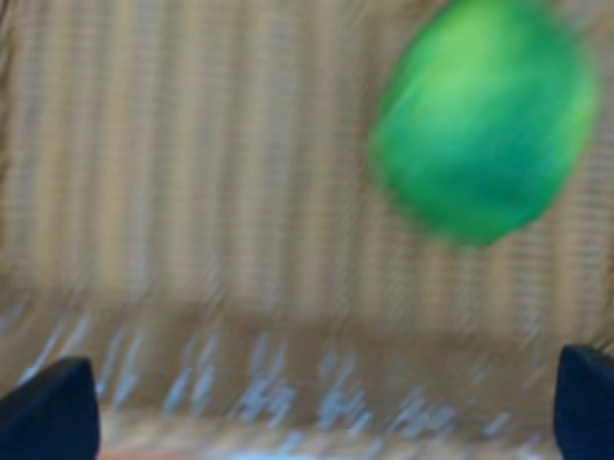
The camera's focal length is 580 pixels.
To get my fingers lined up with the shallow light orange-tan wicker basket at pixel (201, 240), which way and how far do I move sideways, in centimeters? left 4.6 centimeters
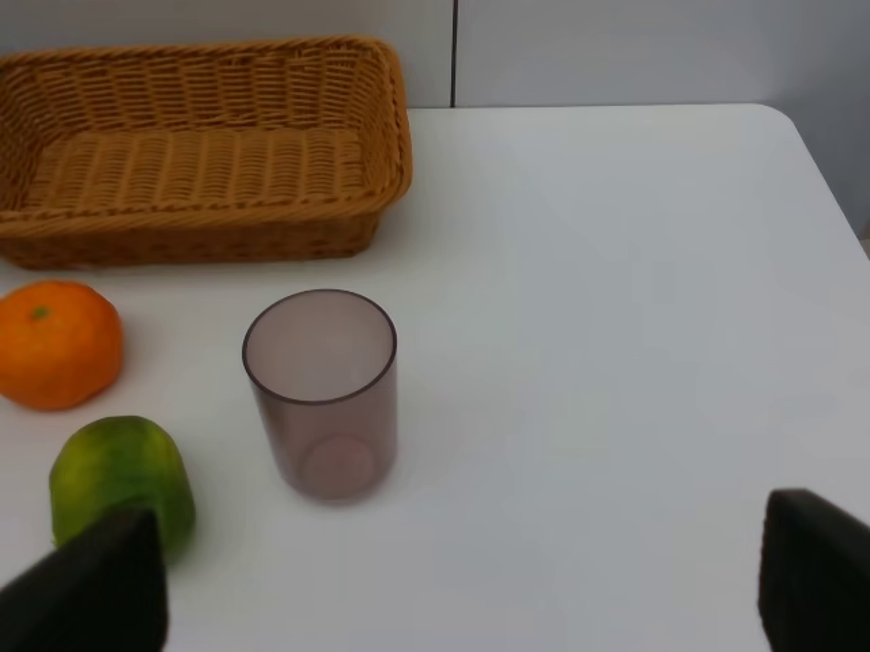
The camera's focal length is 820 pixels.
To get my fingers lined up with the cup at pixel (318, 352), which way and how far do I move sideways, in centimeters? left 6.0 centimeters
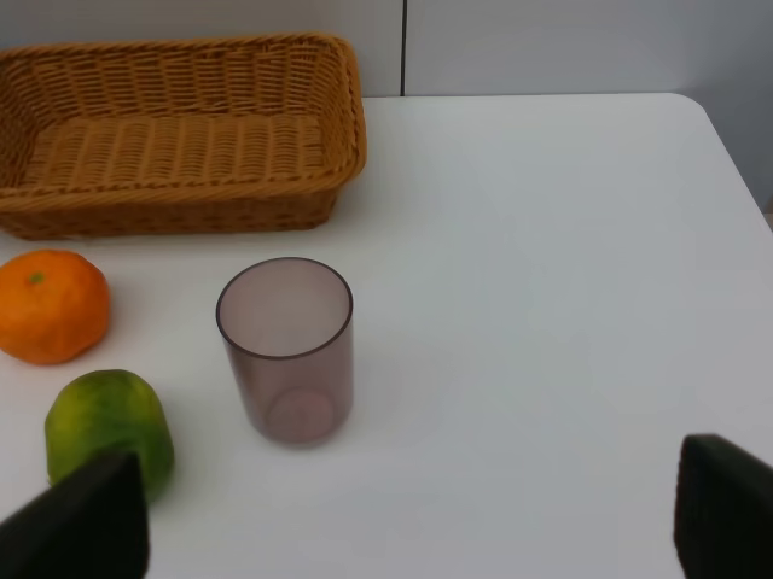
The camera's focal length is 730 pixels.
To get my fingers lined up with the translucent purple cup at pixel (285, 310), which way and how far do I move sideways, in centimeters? left 5.9 centimeters
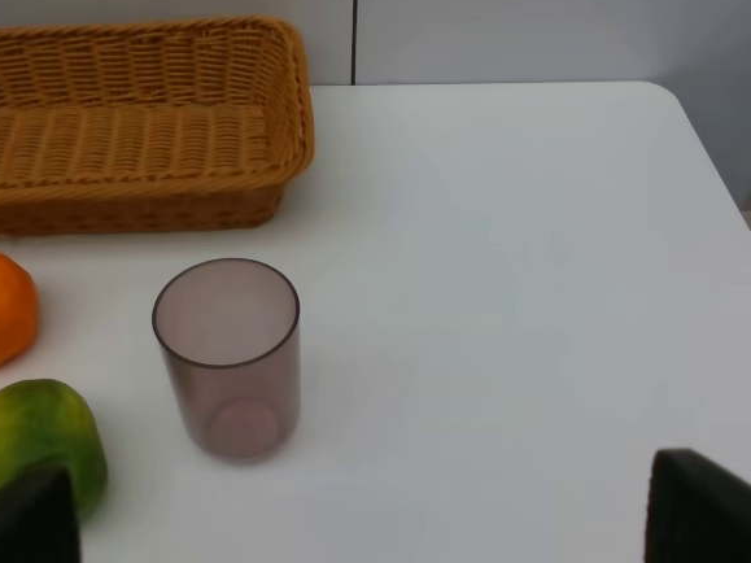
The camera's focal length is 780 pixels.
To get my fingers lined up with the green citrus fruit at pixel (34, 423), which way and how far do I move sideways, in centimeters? left 14.5 centimeters
